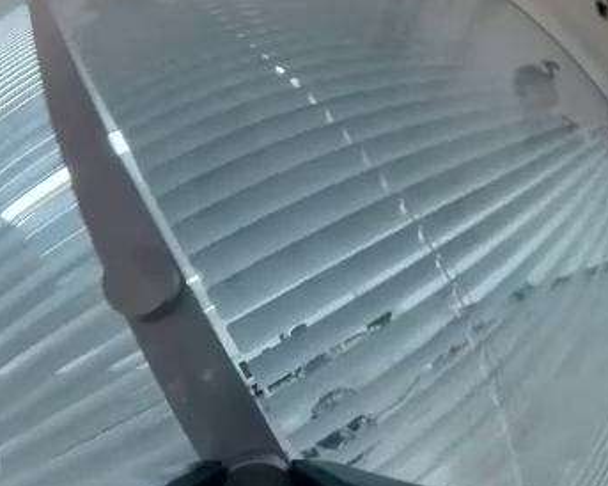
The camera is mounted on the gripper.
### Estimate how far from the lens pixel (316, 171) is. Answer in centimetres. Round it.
18

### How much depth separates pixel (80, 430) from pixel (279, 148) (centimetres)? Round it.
9

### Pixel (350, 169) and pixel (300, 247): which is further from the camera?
pixel (350, 169)

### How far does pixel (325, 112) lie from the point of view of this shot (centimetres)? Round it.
20

